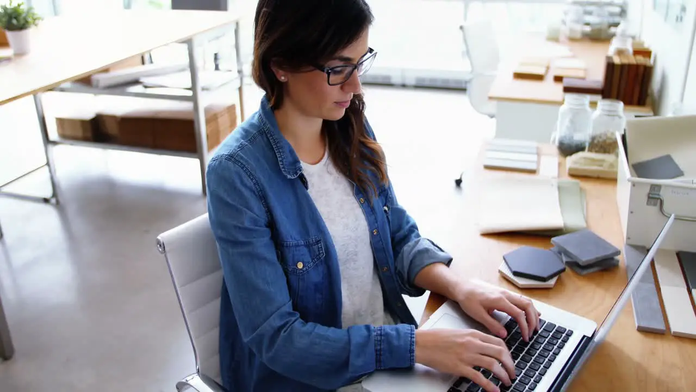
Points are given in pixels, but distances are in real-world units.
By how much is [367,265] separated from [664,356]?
57 cm

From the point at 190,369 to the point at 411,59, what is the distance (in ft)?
13.1

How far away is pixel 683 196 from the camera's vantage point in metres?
1.28

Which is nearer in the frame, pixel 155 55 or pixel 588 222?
pixel 588 222

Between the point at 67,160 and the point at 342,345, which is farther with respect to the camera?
the point at 67,160

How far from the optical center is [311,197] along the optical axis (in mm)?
1200

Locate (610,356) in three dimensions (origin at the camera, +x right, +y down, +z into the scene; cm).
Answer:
(47, 28, 107)

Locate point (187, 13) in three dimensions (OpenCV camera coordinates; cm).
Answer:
(-100, -113, 376)

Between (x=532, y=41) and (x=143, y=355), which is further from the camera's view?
(x=532, y=41)

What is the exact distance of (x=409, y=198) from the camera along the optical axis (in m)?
3.31

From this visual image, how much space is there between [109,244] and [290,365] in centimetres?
219

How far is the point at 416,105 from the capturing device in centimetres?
491

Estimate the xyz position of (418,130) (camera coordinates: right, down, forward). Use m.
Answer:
(0.51, -0.47, 4.37)

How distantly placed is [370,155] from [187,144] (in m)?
2.36

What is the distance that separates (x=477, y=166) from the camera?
71.9 inches

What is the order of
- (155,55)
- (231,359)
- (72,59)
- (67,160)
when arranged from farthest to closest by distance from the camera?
(155,55), (67,160), (72,59), (231,359)

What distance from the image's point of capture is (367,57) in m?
1.12

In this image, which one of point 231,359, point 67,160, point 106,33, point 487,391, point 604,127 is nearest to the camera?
point 487,391

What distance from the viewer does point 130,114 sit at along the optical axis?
3475 mm

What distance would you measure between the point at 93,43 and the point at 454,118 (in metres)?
2.62

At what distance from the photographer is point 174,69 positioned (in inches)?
144

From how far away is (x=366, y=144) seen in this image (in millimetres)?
1332

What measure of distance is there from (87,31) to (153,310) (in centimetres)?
178
